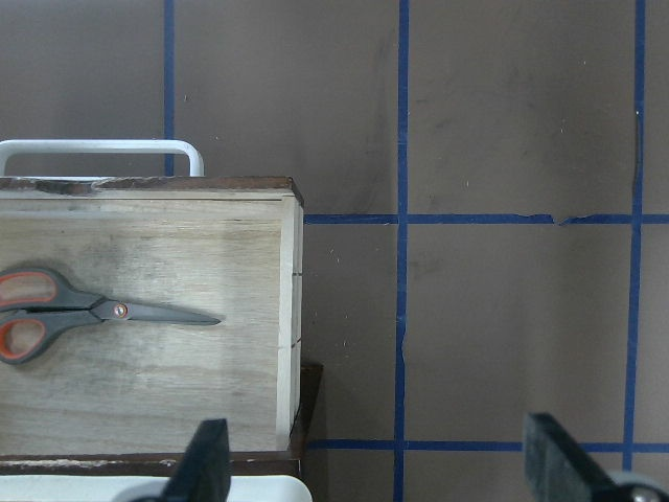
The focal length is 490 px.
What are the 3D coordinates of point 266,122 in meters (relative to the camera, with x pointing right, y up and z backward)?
(-0.072, 0.135, -0.504)

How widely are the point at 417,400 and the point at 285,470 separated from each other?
240 mm

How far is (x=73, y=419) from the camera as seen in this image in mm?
392

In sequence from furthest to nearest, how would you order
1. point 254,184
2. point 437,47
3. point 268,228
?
point 437,47 > point 268,228 > point 254,184

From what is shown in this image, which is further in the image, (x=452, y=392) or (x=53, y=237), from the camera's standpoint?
(x=452, y=392)

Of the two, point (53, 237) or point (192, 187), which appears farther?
point (53, 237)

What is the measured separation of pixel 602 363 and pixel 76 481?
48.3 cm

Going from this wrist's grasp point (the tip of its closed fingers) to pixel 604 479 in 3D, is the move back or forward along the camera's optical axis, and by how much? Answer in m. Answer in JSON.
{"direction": "back", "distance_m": 0.050}

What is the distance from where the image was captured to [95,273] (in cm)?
40.0

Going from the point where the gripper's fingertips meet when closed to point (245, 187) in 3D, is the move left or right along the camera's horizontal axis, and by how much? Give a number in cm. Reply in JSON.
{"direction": "left", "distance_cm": 7.4}

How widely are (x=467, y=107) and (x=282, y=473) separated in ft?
1.258

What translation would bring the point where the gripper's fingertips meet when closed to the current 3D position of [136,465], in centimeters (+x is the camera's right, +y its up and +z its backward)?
(-13.7, -7.6, -14.4)

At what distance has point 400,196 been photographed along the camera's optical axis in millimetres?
502

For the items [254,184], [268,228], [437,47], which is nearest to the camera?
[254,184]

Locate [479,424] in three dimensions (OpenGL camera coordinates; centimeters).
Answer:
(15.1, -18.0, -51.0)

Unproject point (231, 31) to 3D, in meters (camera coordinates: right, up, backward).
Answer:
(-0.108, 0.228, -0.501)

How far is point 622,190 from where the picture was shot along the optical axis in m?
0.494

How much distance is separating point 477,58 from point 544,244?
20.2 cm

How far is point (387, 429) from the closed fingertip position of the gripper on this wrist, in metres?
0.378

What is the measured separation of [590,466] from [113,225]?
38.6cm

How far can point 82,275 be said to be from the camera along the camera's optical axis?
400mm

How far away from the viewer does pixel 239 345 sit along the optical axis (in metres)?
0.390

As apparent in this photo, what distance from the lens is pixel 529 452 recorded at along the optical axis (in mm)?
141

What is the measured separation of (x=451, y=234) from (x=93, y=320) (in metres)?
0.341

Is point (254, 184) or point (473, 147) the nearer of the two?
point (254, 184)

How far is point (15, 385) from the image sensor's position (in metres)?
0.396

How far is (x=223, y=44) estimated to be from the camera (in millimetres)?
502
